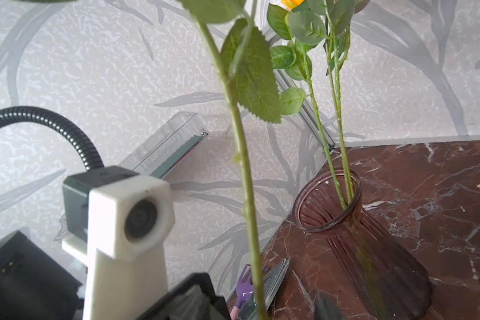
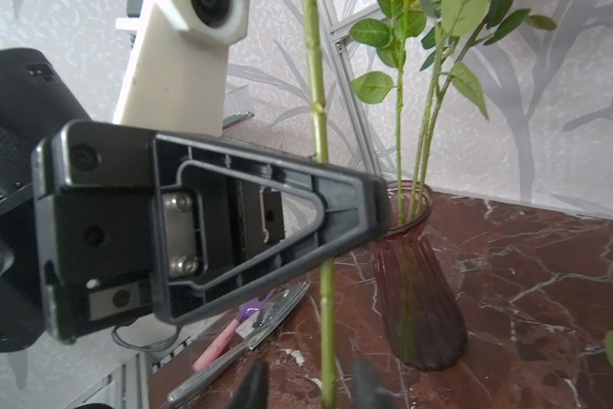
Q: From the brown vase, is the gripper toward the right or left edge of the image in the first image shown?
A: left
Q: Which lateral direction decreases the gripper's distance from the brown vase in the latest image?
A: right
